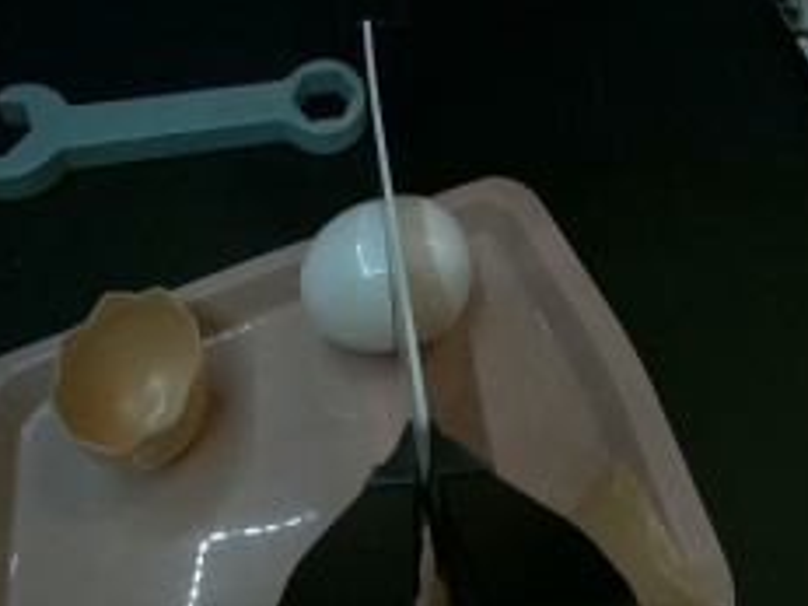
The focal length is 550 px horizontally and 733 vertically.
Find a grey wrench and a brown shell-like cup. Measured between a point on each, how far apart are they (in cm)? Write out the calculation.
Grey wrench: pixel (64, 138), depth ≈ 21.0 cm
Brown shell-like cup: pixel (131, 387), depth ≈ 17.5 cm
Difference in the image plane ≈ 8.5 cm
Depth difference = 21.0 - 17.5 = 3.5 cm
Distance = √(difference in the image plane² + depth difference²) = √(8.5² + 3.5²) = 9.2 cm
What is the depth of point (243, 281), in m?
0.19
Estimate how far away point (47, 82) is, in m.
0.23
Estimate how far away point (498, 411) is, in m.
0.18
